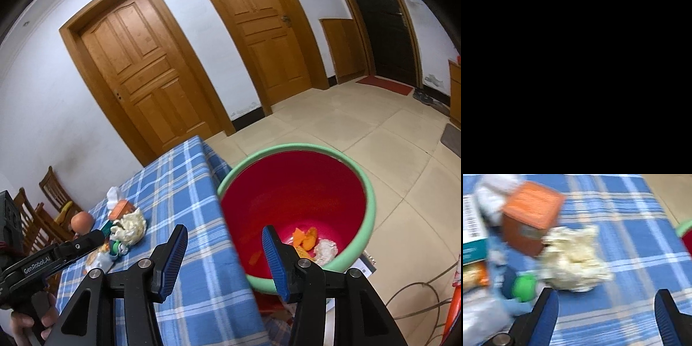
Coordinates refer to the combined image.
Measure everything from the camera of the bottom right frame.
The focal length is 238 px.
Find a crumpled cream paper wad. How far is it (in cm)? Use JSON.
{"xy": [575, 261], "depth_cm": 18.3}
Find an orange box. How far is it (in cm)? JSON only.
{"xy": [531, 217], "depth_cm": 18.7}
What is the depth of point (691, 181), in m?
1.705
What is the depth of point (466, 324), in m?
0.129
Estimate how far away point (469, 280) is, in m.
0.158
